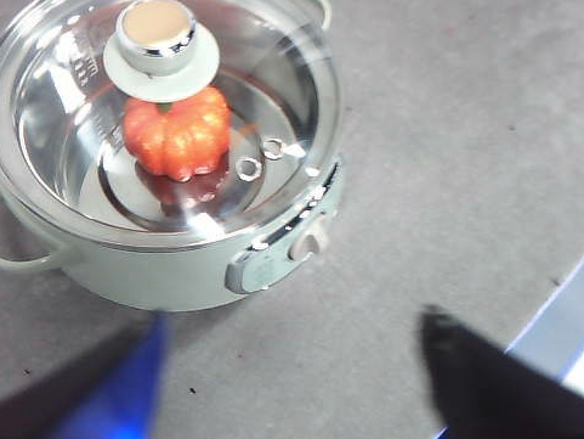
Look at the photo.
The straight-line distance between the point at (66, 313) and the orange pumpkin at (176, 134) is 6.7in.
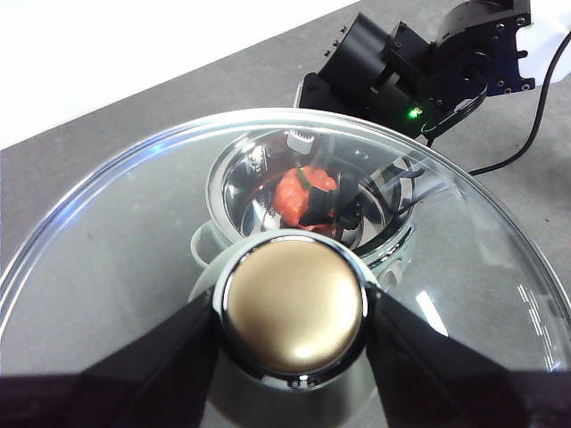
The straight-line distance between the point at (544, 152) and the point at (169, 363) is 28.2in.
